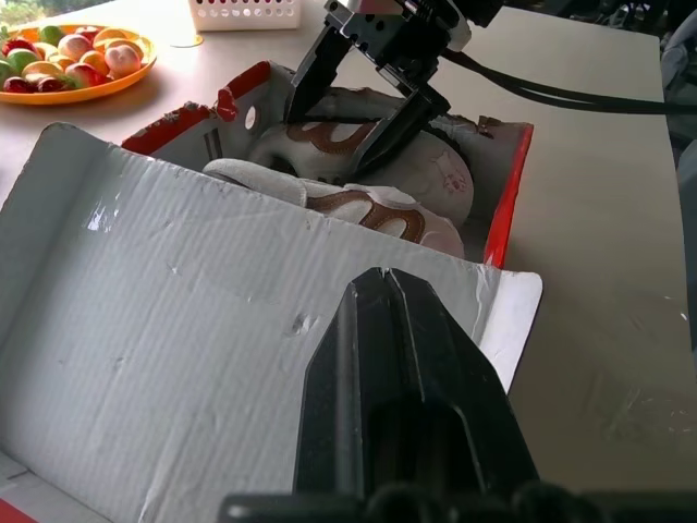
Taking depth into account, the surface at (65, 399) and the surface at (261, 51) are 18.1 inches apart.
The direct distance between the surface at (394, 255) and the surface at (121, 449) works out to 4.4 inches.
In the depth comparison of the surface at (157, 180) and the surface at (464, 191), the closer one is the surface at (157, 180).
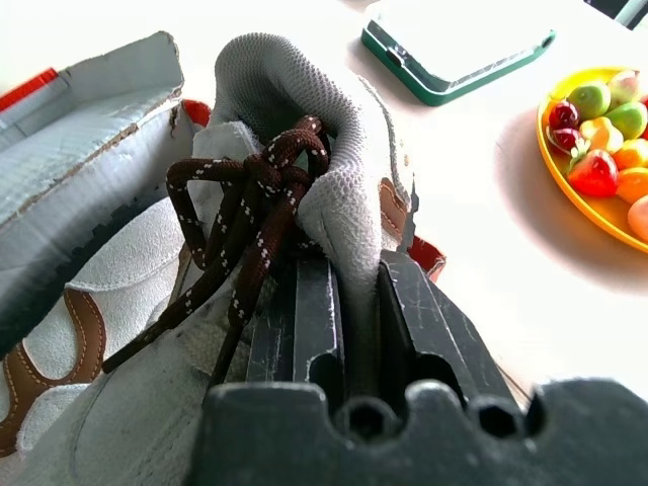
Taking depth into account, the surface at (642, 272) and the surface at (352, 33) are 12.9 inches apart.
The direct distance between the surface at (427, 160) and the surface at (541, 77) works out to 7.0 inches.
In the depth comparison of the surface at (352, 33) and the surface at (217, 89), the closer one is the surface at (217, 89).
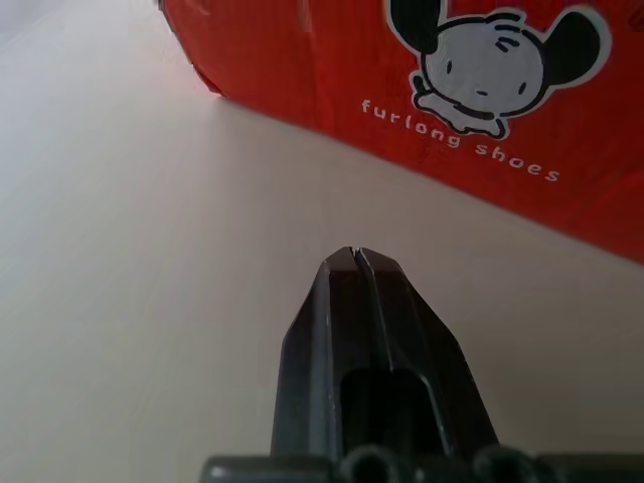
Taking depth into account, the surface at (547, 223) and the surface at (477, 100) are 2.6 inches apart.
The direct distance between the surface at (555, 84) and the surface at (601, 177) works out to 1.5 inches.
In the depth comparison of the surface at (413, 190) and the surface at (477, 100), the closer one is the surface at (477, 100).
